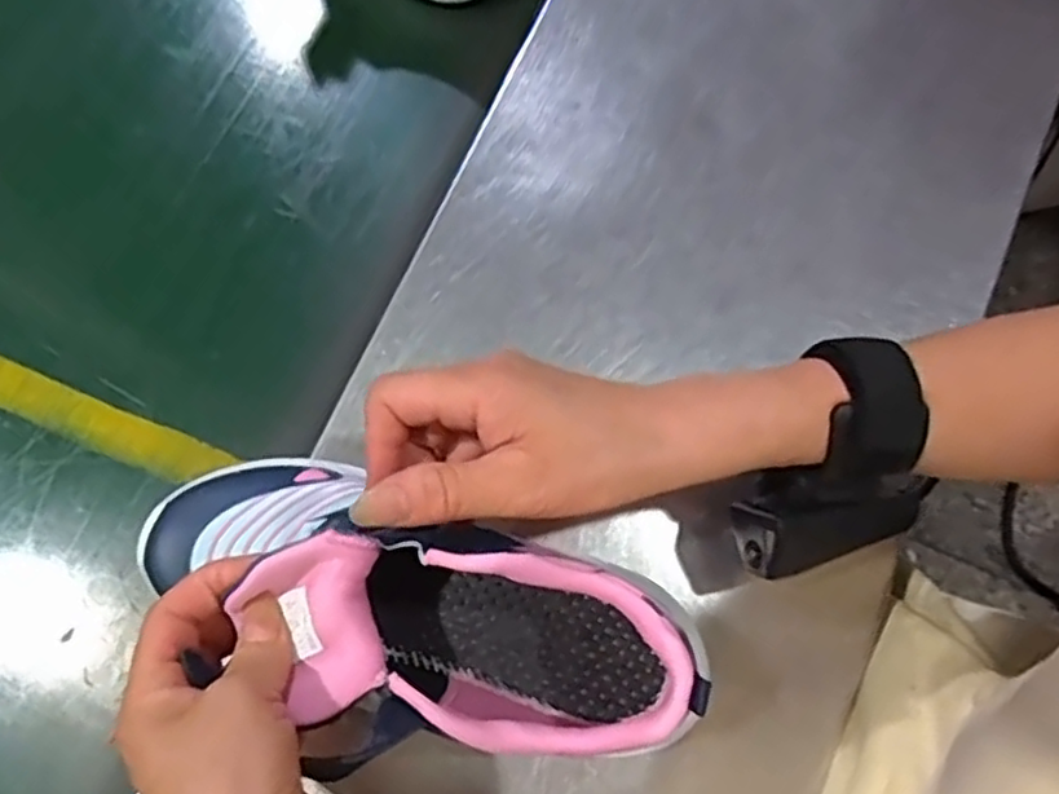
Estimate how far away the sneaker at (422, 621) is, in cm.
32.8
